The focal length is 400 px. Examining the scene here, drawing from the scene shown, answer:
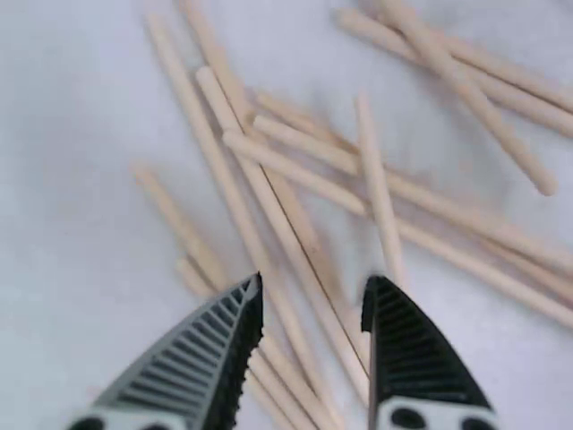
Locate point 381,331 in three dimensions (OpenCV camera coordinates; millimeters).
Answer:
(24, 29, 102)

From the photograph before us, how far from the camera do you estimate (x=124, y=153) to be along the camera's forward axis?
139mm

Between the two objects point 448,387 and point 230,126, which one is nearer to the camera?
point 448,387

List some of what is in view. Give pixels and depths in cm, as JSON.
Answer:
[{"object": "loose wooden chopsticks", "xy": [266, 198], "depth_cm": 13.7}]

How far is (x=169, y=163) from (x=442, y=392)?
106mm

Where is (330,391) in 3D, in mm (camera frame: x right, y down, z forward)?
(16, 63, 145)

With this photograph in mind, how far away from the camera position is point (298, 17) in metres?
0.129

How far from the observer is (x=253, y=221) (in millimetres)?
139

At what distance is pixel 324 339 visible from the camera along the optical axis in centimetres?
14.4

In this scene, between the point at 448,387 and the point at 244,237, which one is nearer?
the point at 448,387

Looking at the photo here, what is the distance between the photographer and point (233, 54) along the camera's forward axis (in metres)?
0.132

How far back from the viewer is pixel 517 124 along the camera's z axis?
130 mm

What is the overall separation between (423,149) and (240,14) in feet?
0.240

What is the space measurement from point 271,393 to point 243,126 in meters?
0.096

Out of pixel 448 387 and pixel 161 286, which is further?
pixel 161 286

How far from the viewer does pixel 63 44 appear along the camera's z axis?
134 mm

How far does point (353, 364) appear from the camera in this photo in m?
0.144

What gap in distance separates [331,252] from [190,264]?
5.0cm
